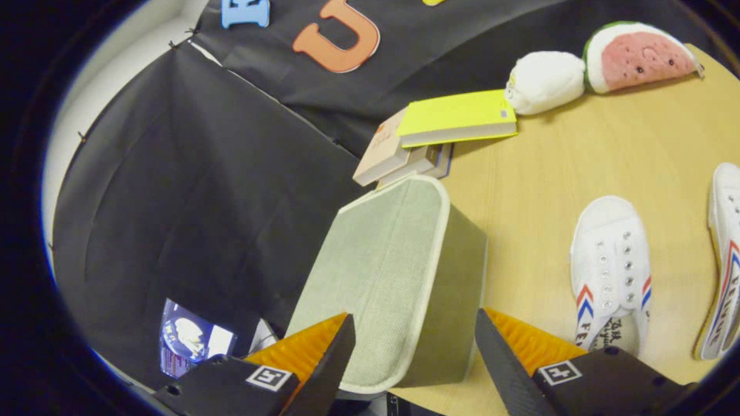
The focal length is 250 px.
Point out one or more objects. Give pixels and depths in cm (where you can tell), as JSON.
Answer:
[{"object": "white plush", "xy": [545, 80], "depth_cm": 30.7}, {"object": "wooden table", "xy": [570, 151], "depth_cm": 29.9}, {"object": "watermelon-slice plush", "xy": [635, 56]}, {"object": "small lit screen", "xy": [192, 338]}, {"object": "pale green fabric storage box", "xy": [392, 275]}]

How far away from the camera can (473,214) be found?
0.404 meters

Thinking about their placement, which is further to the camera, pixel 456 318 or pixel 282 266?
pixel 282 266

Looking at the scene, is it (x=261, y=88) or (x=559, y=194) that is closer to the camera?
(x=559, y=194)

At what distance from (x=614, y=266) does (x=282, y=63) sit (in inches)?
47.60

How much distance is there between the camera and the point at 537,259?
25.5 centimetres

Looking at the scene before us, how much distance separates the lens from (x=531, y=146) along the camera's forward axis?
1.249 feet

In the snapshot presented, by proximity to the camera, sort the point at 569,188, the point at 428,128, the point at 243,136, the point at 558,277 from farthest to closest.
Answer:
the point at 243,136
the point at 428,128
the point at 569,188
the point at 558,277

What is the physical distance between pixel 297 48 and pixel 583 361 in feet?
3.720

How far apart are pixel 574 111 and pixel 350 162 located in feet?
3.048

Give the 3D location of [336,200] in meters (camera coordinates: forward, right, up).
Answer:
(1.077, -0.145, 0.038)

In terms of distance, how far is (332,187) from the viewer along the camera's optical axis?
1.075 meters

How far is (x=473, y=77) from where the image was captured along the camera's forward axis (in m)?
0.616

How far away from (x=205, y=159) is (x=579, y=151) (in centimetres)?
118.3

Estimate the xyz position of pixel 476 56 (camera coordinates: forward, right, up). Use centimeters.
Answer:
(54.9, 28.4, 51.4)

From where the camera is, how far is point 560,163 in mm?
306

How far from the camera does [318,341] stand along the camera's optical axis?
107 millimetres

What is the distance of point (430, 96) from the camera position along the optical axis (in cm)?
75.1
